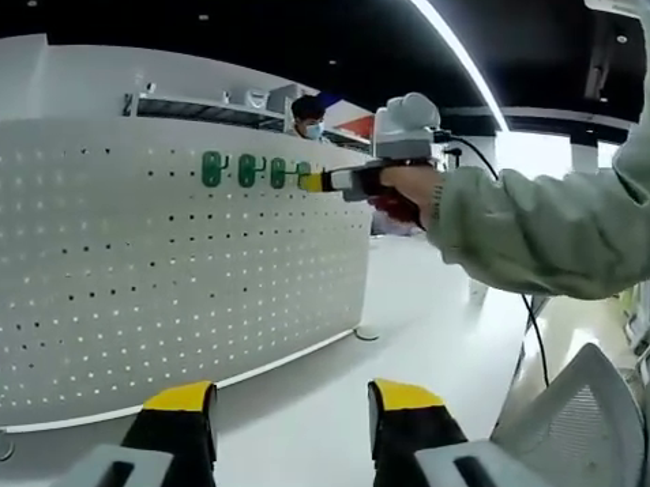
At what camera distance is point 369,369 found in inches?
18.35

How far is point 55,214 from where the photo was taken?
191 millimetres

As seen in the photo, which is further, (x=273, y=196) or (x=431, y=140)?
(x=273, y=196)

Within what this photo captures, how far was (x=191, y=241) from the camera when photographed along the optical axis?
31.6 centimetres

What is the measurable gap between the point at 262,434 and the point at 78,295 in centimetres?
27.2

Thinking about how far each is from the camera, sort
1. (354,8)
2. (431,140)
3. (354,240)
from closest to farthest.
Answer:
(431,140) → (354,240) → (354,8)

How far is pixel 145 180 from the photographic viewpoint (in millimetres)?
262

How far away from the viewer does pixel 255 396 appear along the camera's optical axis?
36.7 centimetres

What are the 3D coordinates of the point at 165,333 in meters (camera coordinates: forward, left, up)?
(0.304, 0.194, -0.113)

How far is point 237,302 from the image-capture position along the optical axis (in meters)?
0.379

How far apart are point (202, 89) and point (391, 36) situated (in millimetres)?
2178

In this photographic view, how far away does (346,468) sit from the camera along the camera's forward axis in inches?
9.88

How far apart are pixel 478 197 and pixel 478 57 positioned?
379.9 centimetres

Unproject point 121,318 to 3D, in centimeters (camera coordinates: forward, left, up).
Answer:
(26.0, 22.8, -8.6)

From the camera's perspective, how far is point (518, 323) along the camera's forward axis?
650 millimetres

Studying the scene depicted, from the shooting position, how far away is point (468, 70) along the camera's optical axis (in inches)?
99.75

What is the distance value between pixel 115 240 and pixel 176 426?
0.261 m

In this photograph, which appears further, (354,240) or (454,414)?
(354,240)

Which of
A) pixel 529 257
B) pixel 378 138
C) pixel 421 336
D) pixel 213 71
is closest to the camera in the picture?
pixel 529 257

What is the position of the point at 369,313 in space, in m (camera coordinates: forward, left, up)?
(0.712, -0.116, -0.176)

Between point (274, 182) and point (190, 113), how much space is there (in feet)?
8.387

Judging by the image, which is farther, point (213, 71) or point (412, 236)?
point (213, 71)

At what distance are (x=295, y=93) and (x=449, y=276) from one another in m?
2.578
